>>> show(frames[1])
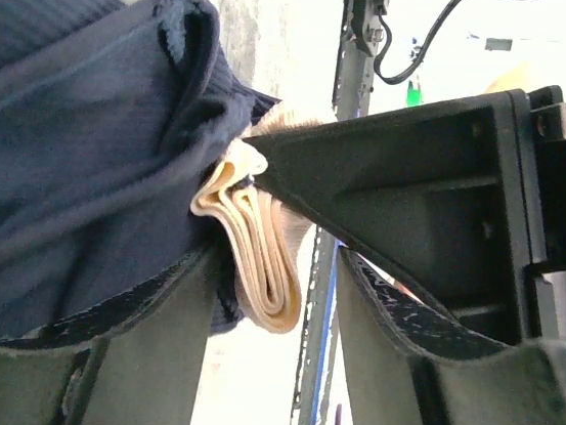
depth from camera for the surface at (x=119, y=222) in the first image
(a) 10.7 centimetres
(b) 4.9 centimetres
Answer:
(a) 10.7 centimetres
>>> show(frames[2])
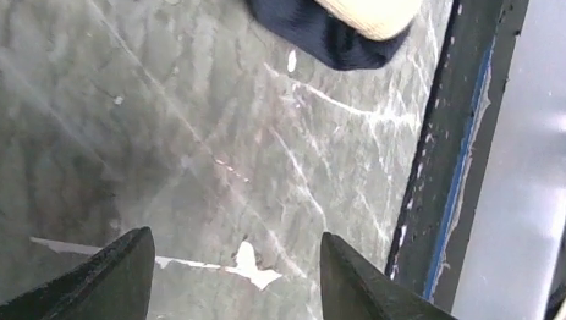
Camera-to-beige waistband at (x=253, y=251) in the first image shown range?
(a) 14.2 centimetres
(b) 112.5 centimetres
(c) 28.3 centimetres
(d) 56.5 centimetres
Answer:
(a) 14.2 centimetres
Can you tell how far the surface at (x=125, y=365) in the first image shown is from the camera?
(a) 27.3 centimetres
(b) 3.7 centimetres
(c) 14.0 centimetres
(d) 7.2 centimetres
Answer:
(d) 7.2 centimetres
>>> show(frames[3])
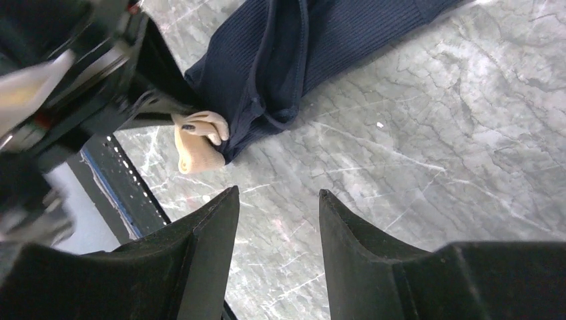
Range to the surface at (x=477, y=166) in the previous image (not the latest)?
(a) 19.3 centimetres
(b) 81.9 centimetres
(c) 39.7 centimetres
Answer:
(c) 39.7 centimetres
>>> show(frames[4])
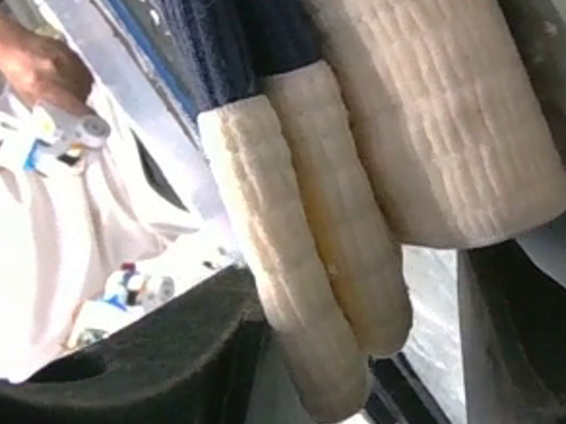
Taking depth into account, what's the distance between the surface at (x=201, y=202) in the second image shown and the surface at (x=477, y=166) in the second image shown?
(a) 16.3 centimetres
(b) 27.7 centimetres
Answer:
(b) 27.7 centimetres
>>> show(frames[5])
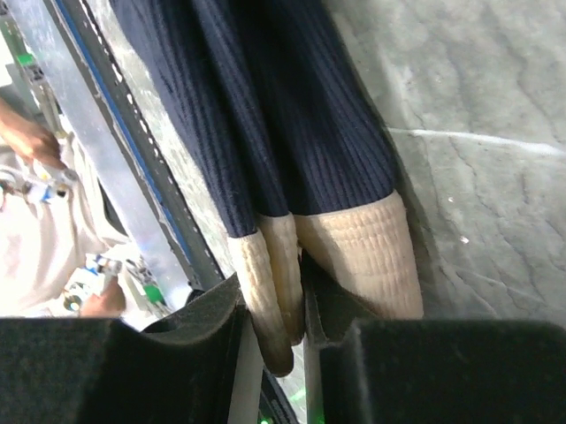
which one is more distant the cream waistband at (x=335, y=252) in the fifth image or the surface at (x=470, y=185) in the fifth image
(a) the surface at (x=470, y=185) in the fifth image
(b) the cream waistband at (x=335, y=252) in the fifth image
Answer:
(b) the cream waistband at (x=335, y=252) in the fifth image
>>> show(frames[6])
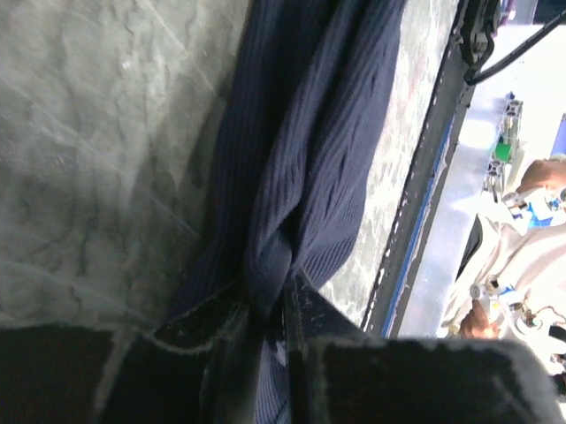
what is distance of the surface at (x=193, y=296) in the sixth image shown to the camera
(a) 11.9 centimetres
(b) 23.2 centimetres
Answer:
(a) 11.9 centimetres
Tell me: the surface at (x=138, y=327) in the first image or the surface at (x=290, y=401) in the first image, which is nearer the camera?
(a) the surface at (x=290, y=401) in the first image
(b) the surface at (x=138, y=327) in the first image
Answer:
(b) the surface at (x=138, y=327) in the first image
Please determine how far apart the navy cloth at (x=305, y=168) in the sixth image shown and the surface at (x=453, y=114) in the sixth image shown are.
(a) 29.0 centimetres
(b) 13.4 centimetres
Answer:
(a) 29.0 centimetres
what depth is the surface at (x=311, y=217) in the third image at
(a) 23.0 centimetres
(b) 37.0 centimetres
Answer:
(a) 23.0 centimetres
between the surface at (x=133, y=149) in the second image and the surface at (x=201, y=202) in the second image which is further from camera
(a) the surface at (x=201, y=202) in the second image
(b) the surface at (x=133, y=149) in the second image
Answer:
(a) the surface at (x=201, y=202) in the second image
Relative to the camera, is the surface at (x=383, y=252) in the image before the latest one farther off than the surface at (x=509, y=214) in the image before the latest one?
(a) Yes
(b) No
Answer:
(a) Yes
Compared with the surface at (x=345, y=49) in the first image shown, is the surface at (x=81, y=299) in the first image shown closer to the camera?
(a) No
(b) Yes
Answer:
(b) Yes
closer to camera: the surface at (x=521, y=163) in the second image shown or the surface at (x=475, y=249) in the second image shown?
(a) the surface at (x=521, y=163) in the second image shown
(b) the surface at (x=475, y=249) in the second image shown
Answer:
(b) the surface at (x=475, y=249) in the second image shown
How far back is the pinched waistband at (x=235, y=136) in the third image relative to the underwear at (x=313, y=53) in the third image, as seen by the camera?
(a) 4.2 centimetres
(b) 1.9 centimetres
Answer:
(a) 4.2 centimetres
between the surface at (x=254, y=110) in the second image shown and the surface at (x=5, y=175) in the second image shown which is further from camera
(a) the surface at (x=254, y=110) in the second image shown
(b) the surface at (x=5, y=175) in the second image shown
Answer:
(a) the surface at (x=254, y=110) in the second image shown
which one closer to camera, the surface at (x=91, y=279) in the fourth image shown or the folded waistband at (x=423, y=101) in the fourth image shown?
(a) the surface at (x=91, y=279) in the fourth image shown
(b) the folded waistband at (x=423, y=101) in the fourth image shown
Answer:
(b) the folded waistband at (x=423, y=101) in the fourth image shown
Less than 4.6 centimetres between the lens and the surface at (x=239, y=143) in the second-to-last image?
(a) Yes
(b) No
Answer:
(b) No
